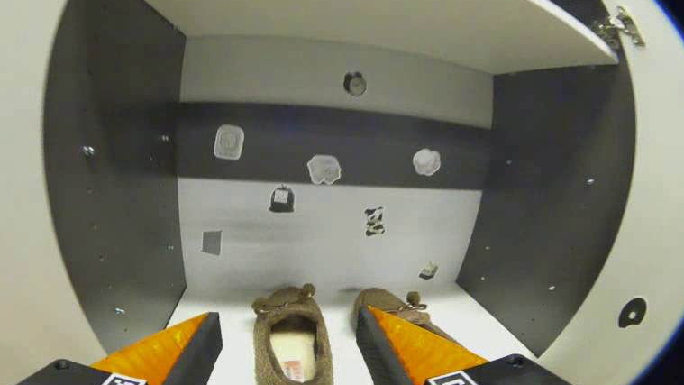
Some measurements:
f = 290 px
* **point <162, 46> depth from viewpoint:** 24 cm
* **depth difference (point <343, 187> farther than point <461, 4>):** 21 cm
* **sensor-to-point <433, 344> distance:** 11 cm
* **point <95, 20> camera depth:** 11 cm
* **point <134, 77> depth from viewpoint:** 20 cm
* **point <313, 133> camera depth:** 39 cm
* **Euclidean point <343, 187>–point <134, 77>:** 32 cm
